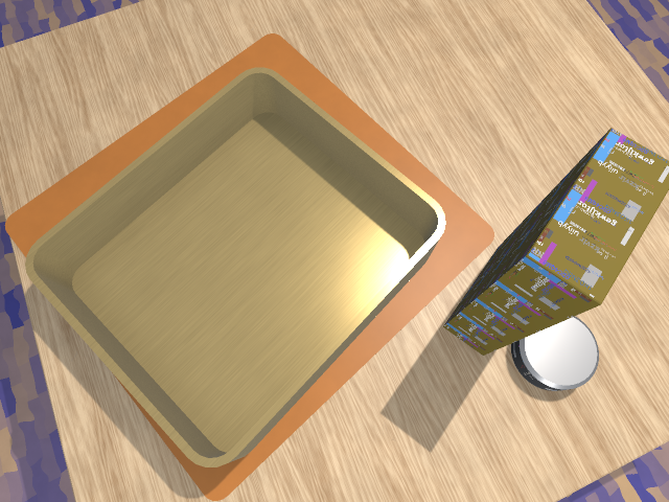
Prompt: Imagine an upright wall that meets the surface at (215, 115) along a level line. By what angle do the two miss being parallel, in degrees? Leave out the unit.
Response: 0

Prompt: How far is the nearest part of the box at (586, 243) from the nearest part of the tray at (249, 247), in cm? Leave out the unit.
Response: 5.9

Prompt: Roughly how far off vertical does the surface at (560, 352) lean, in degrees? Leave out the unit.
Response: 90

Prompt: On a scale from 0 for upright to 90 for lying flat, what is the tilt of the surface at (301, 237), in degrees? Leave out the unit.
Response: 90

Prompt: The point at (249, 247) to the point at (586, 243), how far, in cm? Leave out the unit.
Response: 37.8

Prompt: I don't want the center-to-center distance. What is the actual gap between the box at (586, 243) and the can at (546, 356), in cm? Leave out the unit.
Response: 1.4

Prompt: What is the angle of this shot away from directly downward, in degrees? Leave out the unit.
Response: 19

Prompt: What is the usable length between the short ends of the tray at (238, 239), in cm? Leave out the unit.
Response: 33.4

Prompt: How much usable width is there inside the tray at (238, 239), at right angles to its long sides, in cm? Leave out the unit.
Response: 28.7

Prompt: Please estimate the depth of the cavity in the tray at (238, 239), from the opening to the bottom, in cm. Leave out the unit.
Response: 7.8

